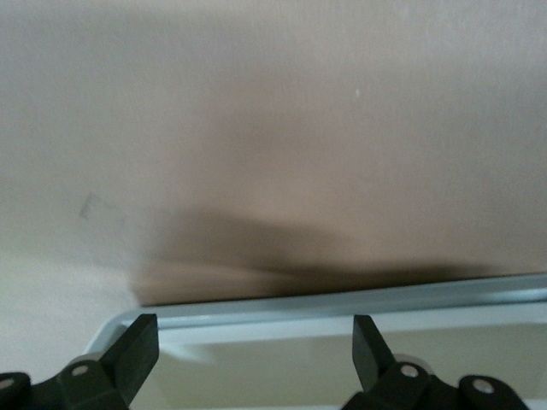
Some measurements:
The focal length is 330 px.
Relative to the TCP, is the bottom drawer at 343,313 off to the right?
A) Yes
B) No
A
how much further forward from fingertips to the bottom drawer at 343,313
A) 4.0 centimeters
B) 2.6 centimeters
B
